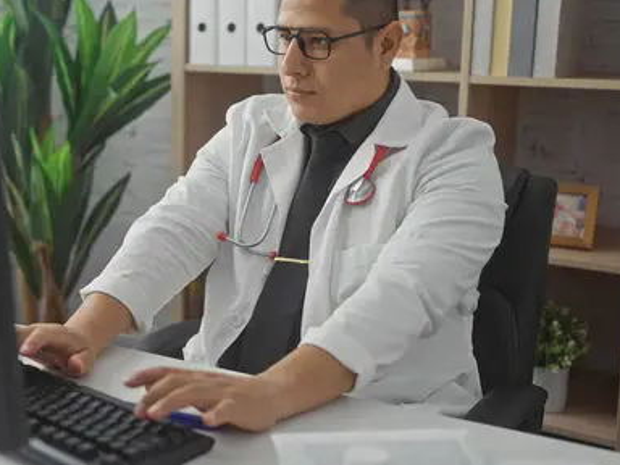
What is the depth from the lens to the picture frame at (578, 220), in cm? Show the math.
Edges: (579, 183), (571, 248)
Physical size parallel to the image plane ≈ 16.4 cm
Size in pixels = √((579 − 571)² + (248 − 183)²) = 65 px
Focal length ≈ 900 px
Depth = focal length × physical size / size in pixels = 900 × 16.4 / 65 = 227.1 cm
